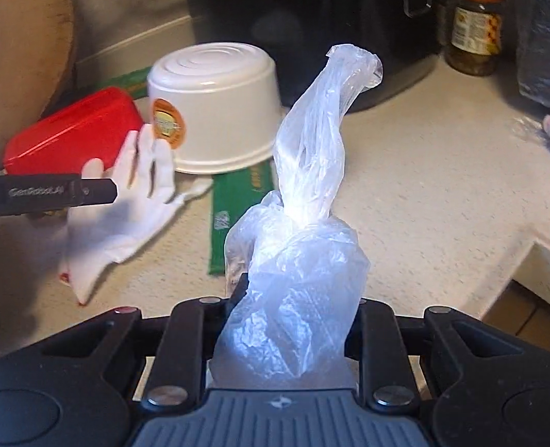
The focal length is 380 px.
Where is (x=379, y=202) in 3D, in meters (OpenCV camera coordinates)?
(0.089, -0.017, 0.321)

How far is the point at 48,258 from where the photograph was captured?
1.063ft

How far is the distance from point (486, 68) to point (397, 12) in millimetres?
195

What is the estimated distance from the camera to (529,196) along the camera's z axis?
299 millimetres

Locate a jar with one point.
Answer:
(476, 30)

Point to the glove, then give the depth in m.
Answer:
(122,215), 0.323 m

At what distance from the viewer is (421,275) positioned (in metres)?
0.268

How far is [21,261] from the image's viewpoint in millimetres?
326

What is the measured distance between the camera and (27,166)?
321mm

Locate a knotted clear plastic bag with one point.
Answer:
[303,246]

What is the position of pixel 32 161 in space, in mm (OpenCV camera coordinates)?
(-239, -56, 322)

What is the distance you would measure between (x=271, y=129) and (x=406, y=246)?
161 millimetres

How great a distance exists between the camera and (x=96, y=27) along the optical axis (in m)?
0.509

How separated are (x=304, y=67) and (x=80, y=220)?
0.272m

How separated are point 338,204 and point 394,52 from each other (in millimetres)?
182

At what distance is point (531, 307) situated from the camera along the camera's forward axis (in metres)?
0.308

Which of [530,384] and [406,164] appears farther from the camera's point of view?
[406,164]

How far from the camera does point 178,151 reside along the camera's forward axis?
34.7 centimetres

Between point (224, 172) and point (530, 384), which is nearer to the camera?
point (530, 384)
